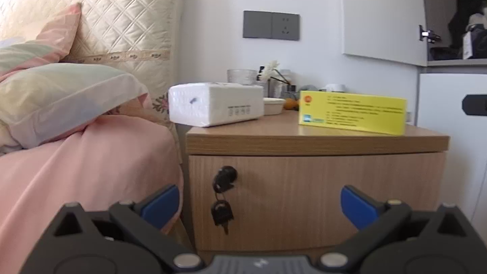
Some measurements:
Q: Seen from in front of a backlit sign showing this photo, does the wooden nightstand at (293, 169) appear to the right or left of the white tissue pack at (203, 104)?
[1] left [2] right
A: [2] right
Q: To tow the yellow box at (321, 108) toward the nearer side edge of the picture, do you pull it right?
[1] yes [2] no
A: [1] yes
